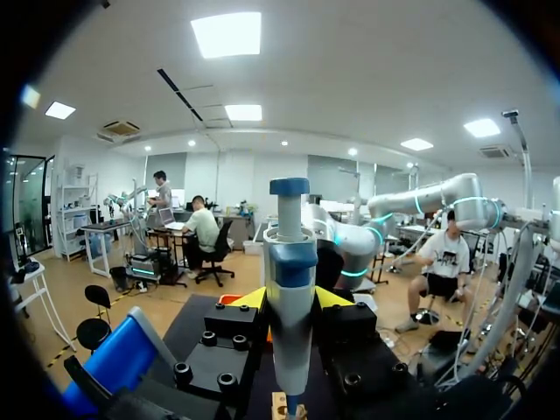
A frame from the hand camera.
So which is further, the spot at pixel (220, 266) or the spot at pixel (310, 127)? Answer: The spot at pixel (310, 127).
Which of the spot at pixel (338, 104) and the spot at pixel (286, 141) is at the greater distance from the camera? Answer: The spot at pixel (286, 141).
Let me know the depth of the spot at pixel (202, 176). Report lengths in meters. Answer: 4.99 m.
Which object has the greater depth, the spot at pixel (297, 122) or the spot at pixel (318, 143)? Answer: The spot at pixel (318, 143).
Measure the straight-line distance from the spot at pixel (338, 104) to the spot at pixel (318, 143). Report lengths in meters. Answer: 1.87 m.
What's the distance between the spot at pixel (286, 141) and the spot at pixel (310, 127) in meters? Answer: 0.87 m.
